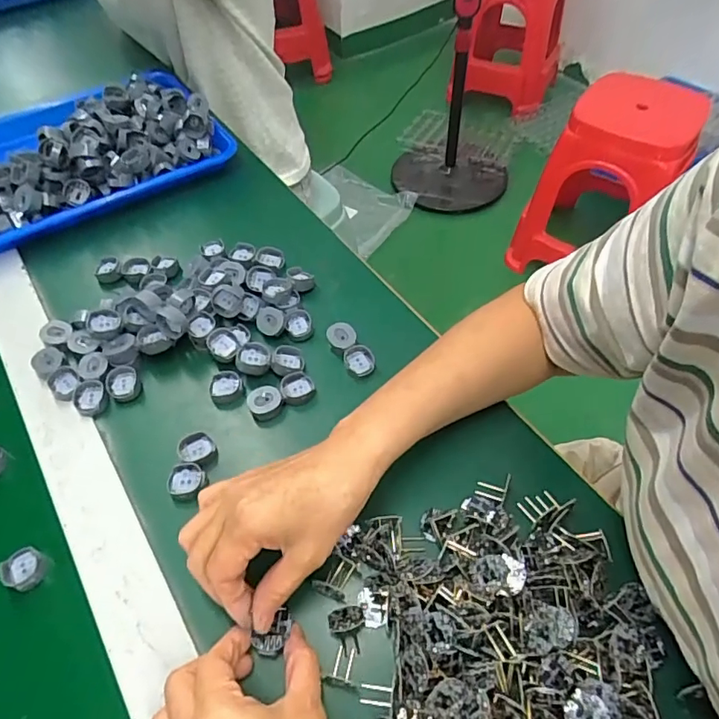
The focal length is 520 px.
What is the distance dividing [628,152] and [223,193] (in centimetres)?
100.5

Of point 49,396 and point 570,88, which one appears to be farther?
point 570,88

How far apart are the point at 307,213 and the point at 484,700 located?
0.485m

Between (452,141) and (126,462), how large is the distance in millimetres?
1621

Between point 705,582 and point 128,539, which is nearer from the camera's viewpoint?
point 705,582

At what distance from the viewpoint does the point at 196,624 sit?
34.9cm

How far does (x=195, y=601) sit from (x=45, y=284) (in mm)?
363

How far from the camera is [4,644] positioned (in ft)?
1.135

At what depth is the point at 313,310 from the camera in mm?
512

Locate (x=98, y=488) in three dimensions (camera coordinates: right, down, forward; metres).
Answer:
(-0.201, 0.100, 0.400)

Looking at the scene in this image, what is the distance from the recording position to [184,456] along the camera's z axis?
41.2 cm

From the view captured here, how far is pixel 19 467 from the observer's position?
17.21 inches

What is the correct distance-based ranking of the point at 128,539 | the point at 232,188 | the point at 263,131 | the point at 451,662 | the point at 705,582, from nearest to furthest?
1. the point at 705,582
2. the point at 451,662
3. the point at 128,539
4. the point at 232,188
5. the point at 263,131

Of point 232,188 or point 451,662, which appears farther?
point 232,188

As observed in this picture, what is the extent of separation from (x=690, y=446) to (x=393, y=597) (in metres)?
0.194

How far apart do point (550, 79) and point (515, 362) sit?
6.435 feet

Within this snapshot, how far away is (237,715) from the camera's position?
261 mm

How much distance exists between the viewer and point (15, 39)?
894 millimetres

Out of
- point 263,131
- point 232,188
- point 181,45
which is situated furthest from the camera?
point 263,131

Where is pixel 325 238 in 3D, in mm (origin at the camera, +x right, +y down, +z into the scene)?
(-37, -133, 570)

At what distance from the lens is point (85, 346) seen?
46.8 cm

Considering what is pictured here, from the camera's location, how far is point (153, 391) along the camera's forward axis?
1.508 ft

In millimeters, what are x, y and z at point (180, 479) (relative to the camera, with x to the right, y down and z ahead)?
(-138, 93, 399)
